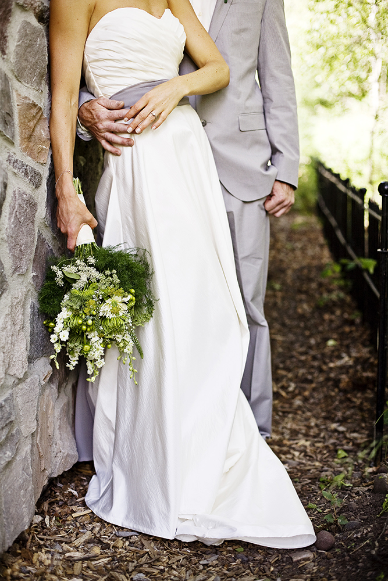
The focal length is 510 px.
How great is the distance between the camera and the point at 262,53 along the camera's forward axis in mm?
2545

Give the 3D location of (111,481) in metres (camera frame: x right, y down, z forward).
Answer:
(-0.35, 0.82, 2.18)

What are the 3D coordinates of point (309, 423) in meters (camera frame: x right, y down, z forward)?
(0.72, 0.83, 3.18)

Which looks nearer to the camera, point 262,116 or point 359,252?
point 262,116

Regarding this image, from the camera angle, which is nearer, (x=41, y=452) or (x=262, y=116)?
(x=41, y=452)

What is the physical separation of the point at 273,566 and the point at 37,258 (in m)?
1.46

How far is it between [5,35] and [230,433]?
5.60 ft

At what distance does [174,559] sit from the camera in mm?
1910

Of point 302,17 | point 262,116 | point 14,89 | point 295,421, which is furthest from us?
point 302,17

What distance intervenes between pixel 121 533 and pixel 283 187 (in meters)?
1.79

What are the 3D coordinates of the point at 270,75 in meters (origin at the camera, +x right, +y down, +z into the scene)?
(0.38, -1.07, 2.54)

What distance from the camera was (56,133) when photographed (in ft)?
6.65

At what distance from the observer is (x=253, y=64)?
8.29 feet

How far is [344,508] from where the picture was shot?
223 centimetres

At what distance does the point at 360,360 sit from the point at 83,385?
2.40m

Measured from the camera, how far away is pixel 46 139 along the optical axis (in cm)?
203

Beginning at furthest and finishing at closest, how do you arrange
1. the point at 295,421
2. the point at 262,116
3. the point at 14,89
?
the point at 295,421
the point at 262,116
the point at 14,89

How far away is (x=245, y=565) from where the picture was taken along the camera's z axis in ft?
6.21

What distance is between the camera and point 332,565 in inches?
73.7

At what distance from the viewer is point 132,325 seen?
2016 mm

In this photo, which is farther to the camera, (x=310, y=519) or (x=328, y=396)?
(x=328, y=396)

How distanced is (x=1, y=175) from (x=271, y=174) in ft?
4.47

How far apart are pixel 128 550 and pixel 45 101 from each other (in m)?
1.78
